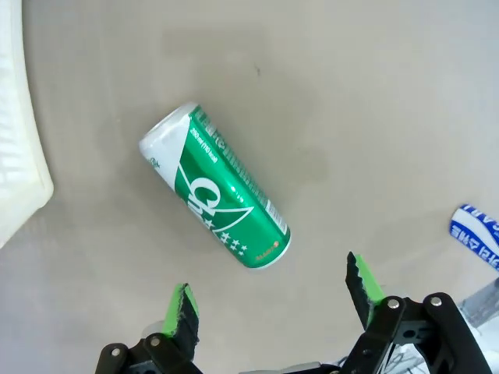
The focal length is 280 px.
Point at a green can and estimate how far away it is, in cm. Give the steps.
Position in the image: (215, 199)
Edges: (193, 211), (244, 169)
Apparent size = sqrt((244 - 193)^2 + (211 - 169)^2) = 66 px
True size ≈ 4.7 cm
Distance = focal length * true size / apparent size = 280 * 4.7 / 66 = 19.9 cm
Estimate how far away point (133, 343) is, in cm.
29.8
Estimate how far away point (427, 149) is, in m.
0.270
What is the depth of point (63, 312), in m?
0.264
